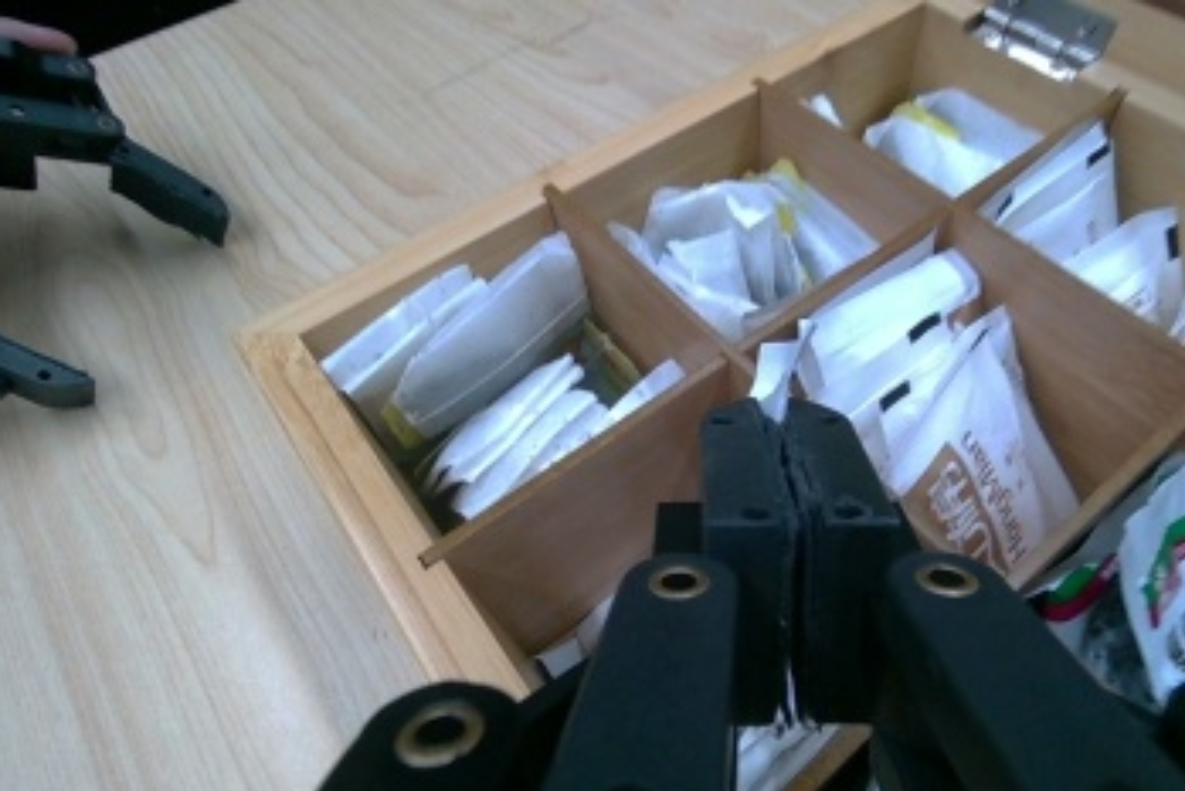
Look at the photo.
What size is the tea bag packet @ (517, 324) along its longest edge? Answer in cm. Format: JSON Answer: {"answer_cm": 5.9}
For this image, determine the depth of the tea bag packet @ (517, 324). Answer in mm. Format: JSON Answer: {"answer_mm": 182}
